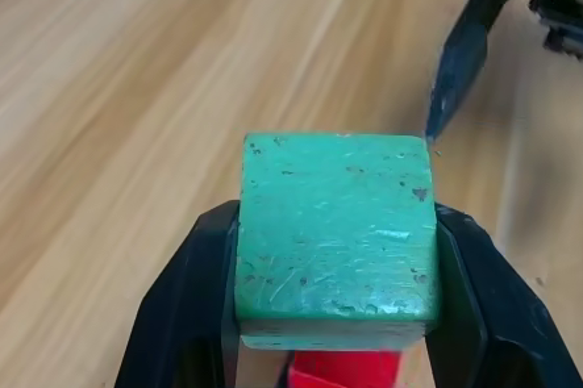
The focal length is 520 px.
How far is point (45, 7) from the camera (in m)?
0.39
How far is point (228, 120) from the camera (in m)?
0.32
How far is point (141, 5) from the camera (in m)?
0.39
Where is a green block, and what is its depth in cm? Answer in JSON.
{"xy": [334, 240], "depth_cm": 10.2}
